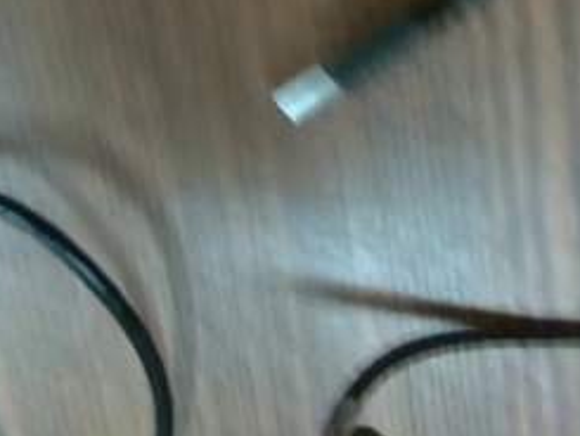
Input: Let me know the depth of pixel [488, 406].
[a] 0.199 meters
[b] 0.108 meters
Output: [a] 0.199 meters
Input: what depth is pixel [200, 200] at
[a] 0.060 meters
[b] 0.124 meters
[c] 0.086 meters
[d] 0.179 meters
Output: [d] 0.179 meters
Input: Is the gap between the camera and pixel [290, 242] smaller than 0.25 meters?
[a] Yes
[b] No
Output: [a] Yes
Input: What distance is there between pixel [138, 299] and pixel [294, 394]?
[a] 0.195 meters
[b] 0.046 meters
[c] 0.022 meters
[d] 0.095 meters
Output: [b] 0.046 meters
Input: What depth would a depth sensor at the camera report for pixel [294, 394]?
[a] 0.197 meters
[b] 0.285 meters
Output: [a] 0.197 meters
